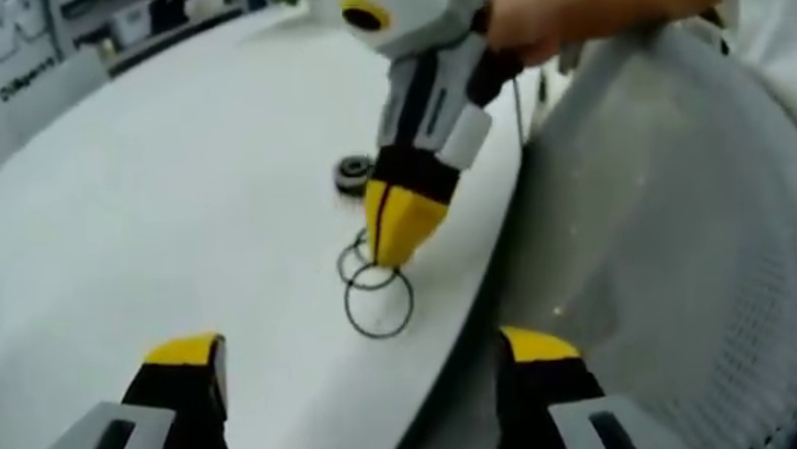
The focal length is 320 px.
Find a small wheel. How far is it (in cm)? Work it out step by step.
Position in the image: (353, 170)
Opposite edges: (345, 195), (357, 155)
Size in the image = sqrt((357 - 345)^2 + (195 - 155)^2) = 42 px
True size: about 3.9 cm
Depth = focal length * true size / size in the image = 320 * 3.9 / 42 = 29.7 cm
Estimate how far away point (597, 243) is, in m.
0.170
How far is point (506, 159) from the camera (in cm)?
30.2
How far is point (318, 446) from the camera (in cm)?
13.7
